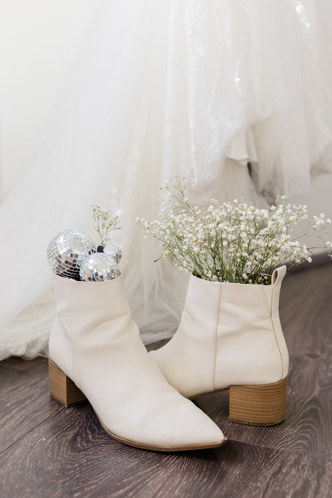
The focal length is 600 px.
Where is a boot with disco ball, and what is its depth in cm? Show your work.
Position in the image: (113, 355)
Opposite edges: (49, 245), (169, 450)
Apparent size = sqrt((169 - 49)^2 + (450 - 245)^2) = 238 px
Actual size: about 27.7 cm
Depth = focal length * actual size / apparent size = 600 * 27.7 / 238 = 69.8 cm
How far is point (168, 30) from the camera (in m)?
0.97
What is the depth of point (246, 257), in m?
0.72
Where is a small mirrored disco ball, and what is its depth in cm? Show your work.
Position in the image: (69, 252)
Opposite edges: (55, 274), (82, 231)
Apparent size = sqrt((82 - 55)^2 + (274 - 231)^2) = 51 px
Actual size: about 6.1 cm
Depth = focal length * actual size / apparent size = 600 * 6.1 / 51 = 71.8 cm
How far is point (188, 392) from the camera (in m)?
0.73
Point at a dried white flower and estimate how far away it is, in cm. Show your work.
Position in the image: (231, 237)
Opposite edges: (143, 228), (330, 243)
Apparent size = sqrt((330 - 143)^2 + (243 - 228)^2) = 188 px
Actual size: about 22.6 cm
Depth = focal length * actual size / apparent size = 600 * 22.6 / 188 = 72.1 cm
